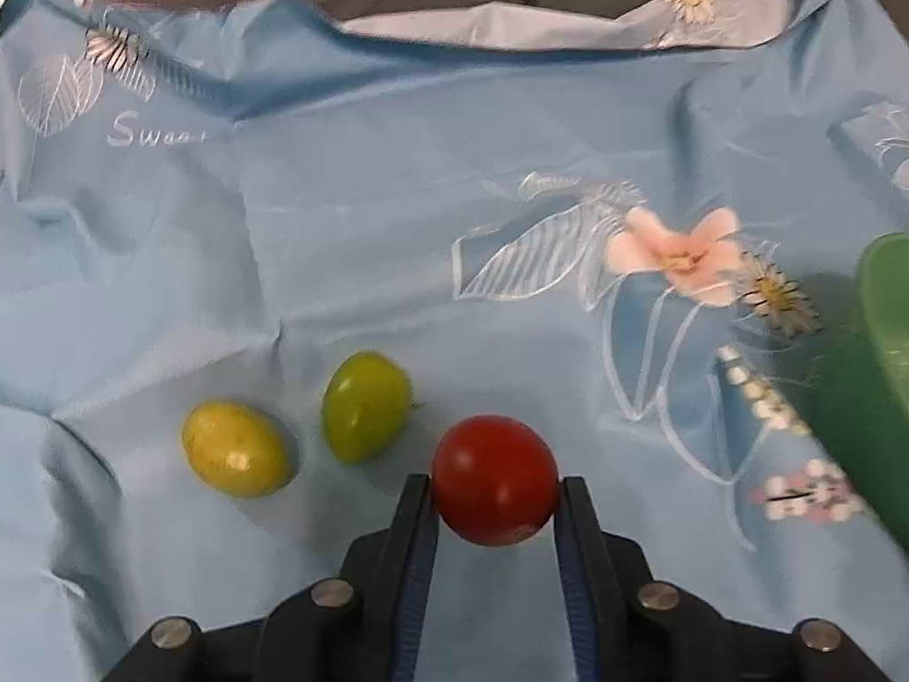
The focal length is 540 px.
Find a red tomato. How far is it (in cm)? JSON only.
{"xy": [493, 471], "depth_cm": 10.7}
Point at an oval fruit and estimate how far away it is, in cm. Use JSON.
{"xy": [367, 403], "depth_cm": 19.7}
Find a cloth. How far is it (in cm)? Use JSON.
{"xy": [181, 209], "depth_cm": 24.9}
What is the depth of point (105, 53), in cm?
28.9
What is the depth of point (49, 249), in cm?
25.0
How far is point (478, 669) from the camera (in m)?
0.163
